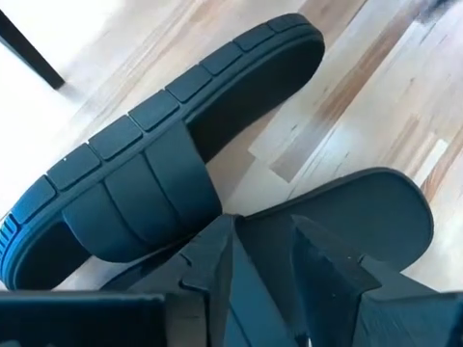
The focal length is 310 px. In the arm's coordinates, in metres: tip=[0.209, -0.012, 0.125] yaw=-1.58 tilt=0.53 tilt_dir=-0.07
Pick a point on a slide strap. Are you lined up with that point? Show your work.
Slide strap: pixel (144, 197)
Spot straight below the gripper: (245, 233)
Error right in the image ≈ -0.055 m
Error up in the image ≈ 0.017 m
Image right, in the arm's axes = (cos(yaw), sin(yaw)) = (cos(-1.58), sin(-1.58)) = (-0.009, -1.000)
Image up, in the arm's axes = (-sin(yaw), cos(yaw)) = (1.000, -0.009)
Move = error right × image right + error up × image up = -0.055 × (-0.009, -1.000) + 0.017 × (1.000, -0.009) = (0.017, 0.055) m
Goal = tip + move = (0.209, -0.012) + (0.017, 0.055) = (0.226, 0.043) m
Distance to move = √(0.017² + 0.055²) = 0.058 m
Lined up (within 0.02 m)? 0.058 ≥ 0.02, so no
